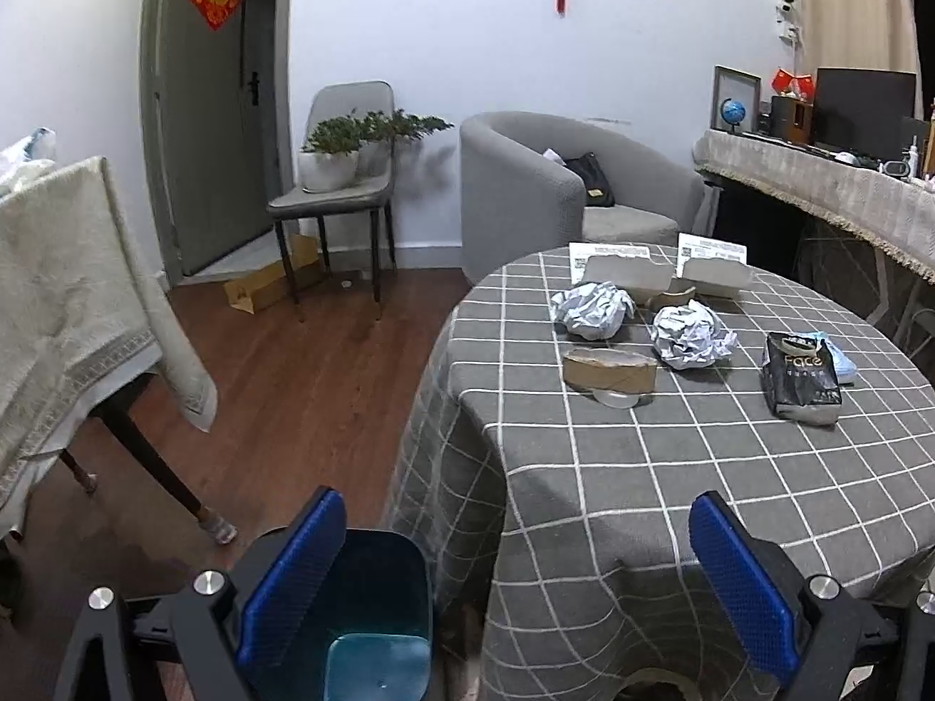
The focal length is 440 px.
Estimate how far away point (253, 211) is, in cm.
225.0
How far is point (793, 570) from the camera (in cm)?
7.1
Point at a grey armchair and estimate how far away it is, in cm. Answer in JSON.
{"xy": [561, 196], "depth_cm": 95.2}
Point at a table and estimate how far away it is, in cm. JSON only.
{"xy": [698, 468], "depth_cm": 22.5}
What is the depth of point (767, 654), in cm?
6.1
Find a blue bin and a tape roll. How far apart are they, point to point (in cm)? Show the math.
Blue bin: at (369, 638), depth ≈ 57.0 cm
Tape roll: at (609, 370), depth ≈ 26.2 cm
Difference across the image ≈ 51.4 cm
Depth difference = 57.0 - 26.2 = 30.8 cm
Distance = sqrt(difference across the image^2 + depth difference^2) = sqrt(51.4^2 + 30.8^2) = 59.9 cm
